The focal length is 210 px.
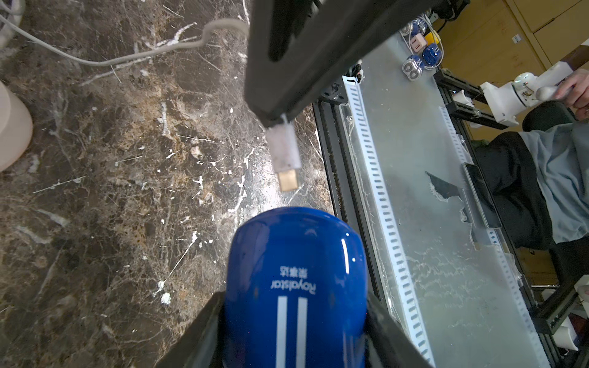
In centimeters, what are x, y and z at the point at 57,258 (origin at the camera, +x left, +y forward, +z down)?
(19.3, 16.9, 5.8)

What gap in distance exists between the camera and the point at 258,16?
6.7 centimetres

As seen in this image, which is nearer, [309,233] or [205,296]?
[309,233]

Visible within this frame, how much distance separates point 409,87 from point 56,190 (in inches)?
26.95

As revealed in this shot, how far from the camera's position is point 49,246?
0.169m

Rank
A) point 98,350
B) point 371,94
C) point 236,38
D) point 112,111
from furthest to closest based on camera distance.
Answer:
point 371,94 → point 236,38 → point 112,111 → point 98,350

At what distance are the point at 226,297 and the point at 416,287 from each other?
1.219ft

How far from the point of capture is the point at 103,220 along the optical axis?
0.189 metres

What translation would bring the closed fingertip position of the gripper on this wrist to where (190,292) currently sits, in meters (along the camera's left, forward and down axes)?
(0.100, 0.108, 0.050)

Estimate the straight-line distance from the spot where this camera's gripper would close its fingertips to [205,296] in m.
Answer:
0.153

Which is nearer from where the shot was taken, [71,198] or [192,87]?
[71,198]

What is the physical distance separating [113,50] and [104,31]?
0.025 meters

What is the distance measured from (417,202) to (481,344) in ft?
0.848

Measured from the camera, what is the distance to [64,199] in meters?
0.181

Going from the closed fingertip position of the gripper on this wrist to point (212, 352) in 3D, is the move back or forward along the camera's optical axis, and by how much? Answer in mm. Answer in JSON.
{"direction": "back", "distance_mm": 25}

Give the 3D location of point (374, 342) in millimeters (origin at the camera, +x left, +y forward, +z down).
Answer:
(-30, 76, 55)

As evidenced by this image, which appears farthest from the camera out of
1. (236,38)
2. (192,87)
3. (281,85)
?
(236,38)

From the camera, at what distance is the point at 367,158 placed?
0.383 meters

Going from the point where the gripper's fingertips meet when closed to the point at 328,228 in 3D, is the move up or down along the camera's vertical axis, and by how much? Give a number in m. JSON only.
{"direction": "up", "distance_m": 0.035}

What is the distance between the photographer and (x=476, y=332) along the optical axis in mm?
378

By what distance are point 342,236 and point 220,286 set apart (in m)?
0.187

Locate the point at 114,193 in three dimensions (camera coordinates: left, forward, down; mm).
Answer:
(172, 199, 9)

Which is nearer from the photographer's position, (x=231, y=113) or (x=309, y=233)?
(x=309, y=233)

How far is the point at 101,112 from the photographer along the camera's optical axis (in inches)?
8.44

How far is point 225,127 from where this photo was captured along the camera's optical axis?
0.899ft

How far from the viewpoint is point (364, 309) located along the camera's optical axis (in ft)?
0.254

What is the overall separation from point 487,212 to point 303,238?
691 mm
